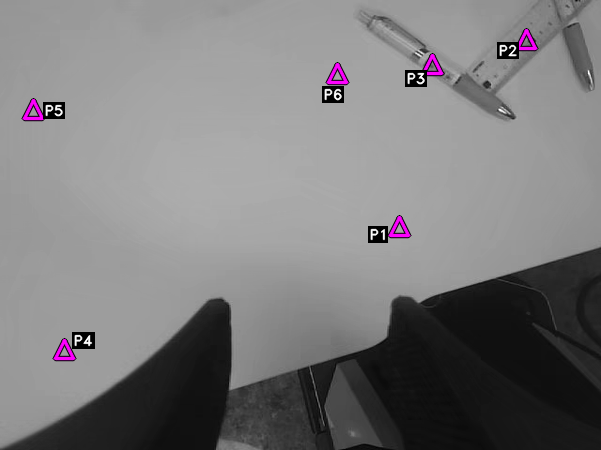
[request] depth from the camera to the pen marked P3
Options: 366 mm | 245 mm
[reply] 366 mm
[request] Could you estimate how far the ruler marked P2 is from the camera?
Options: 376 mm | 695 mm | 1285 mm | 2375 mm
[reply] 376 mm
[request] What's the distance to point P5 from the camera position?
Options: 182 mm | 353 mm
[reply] 353 mm
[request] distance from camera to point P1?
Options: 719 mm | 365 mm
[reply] 365 mm
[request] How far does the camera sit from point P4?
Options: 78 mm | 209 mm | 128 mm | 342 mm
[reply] 342 mm
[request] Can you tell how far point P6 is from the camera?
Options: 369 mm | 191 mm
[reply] 369 mm
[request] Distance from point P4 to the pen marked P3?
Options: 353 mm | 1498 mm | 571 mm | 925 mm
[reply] 353 mm
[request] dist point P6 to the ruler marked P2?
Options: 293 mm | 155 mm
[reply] 155 mm
